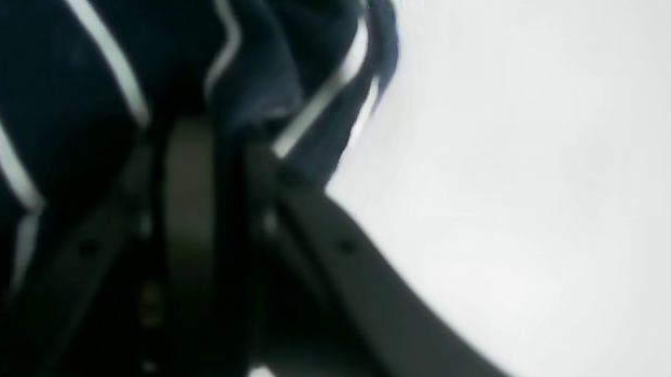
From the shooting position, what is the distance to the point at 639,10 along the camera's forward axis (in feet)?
0.773

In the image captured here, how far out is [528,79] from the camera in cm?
22.5

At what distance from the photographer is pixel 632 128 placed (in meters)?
0.233

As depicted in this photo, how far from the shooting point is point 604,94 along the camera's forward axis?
231 mm

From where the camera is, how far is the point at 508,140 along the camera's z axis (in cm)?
22.3

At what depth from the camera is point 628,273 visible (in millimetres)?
236

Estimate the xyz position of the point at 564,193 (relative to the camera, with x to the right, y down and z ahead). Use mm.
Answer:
(78, 2, 228)

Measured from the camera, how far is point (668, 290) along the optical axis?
24.0 centimetres

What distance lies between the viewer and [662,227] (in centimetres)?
23.8

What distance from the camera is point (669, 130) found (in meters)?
0.237
